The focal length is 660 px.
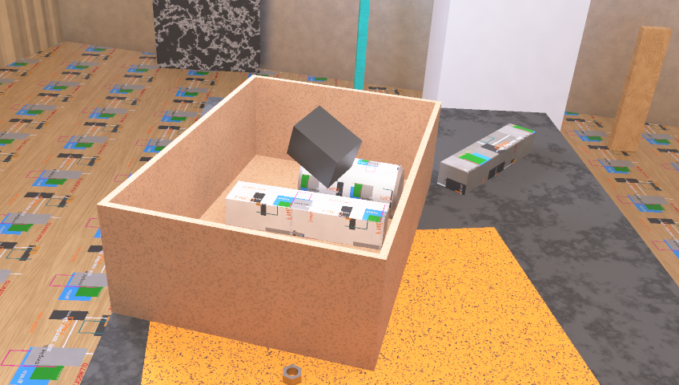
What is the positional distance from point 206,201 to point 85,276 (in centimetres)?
142.4

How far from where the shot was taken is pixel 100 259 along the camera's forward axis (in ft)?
7.025

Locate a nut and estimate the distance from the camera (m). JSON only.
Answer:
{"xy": [294, 371], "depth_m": 0.579}

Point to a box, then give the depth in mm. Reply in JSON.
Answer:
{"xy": [307, 214], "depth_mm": 754}

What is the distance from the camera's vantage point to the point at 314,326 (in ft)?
1.914

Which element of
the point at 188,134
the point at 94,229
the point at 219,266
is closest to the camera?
the point at 219,266

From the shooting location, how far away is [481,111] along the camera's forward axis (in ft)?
3.841

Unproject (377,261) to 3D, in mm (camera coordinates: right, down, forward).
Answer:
(31, 56, 535)

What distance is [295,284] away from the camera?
0.567 m

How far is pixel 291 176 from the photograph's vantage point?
0.903 m

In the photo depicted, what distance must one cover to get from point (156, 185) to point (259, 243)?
173 millimetres

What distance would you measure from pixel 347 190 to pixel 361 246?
73mm

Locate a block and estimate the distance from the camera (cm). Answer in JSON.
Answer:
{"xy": [323, 146], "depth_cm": 73.5}

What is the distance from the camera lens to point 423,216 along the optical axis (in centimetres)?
83.9

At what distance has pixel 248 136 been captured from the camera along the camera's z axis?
913 millimetres

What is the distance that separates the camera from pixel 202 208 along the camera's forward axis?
0.799m

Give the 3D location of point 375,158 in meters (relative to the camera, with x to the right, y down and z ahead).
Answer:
(0.049, -0.047, 0.911)

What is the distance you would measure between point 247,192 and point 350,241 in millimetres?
136

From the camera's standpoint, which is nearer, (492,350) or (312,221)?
(492,350)

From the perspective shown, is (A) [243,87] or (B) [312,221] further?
(A) [243,87]
